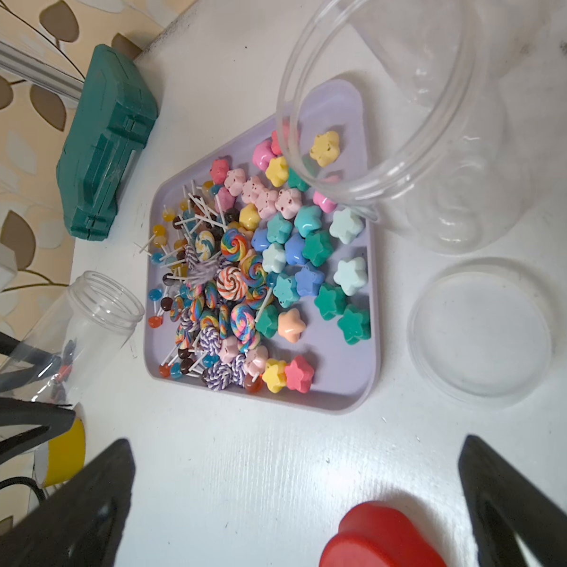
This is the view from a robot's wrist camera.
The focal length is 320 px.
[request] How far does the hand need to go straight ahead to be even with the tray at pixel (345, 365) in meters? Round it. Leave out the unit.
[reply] 0.11
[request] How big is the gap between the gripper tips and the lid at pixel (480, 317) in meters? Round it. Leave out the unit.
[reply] 0.13
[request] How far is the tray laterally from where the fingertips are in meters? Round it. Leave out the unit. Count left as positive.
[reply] -0.04
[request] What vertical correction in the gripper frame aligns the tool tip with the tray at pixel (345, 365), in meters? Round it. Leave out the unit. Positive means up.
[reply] -0.06
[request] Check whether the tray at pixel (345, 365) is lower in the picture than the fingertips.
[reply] no
